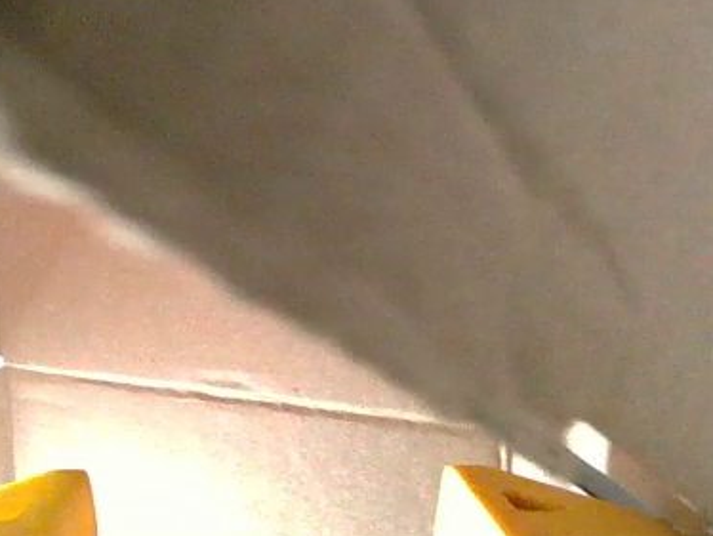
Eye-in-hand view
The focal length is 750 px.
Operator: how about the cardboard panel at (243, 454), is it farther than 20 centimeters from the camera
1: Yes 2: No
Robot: 2
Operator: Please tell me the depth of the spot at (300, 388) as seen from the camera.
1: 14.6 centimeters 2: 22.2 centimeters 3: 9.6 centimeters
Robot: 1
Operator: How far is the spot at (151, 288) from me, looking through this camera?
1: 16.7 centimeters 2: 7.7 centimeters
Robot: 1
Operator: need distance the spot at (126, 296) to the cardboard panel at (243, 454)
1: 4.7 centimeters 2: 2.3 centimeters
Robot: 1
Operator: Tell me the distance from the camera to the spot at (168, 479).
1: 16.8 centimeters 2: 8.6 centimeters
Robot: 1
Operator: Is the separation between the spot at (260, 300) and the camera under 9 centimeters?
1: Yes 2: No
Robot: 2
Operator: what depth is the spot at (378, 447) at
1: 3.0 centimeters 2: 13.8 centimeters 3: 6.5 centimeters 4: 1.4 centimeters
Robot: 2
